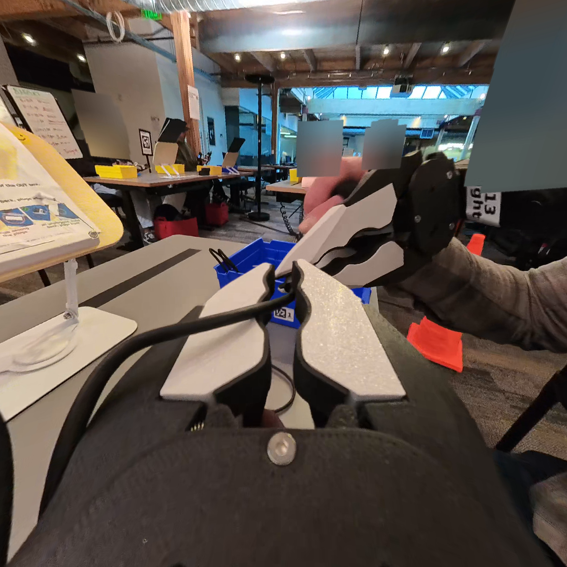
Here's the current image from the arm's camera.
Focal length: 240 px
Between the spot at [516, 352] and the spot at [346, 22], the one more in the foreground is the spot at [516, 352].
distance from the spot at [309, 299] to the spot at [346, 22] is roughly 474 centimetres
The spot at [309, 299] appears at a camera distance of 10 centimetres.
The segment joining the spot at [516, 352] and the spot at [503, 261] has a length of 168 centimetres.
The z-distance from the camera to the spot at [497, 321] is 31 centimetres.
The distance between the lens and the spot at [503, 261] is 263 centimetres.
The depth of the spot at [271, 273] is 12 centimetres.
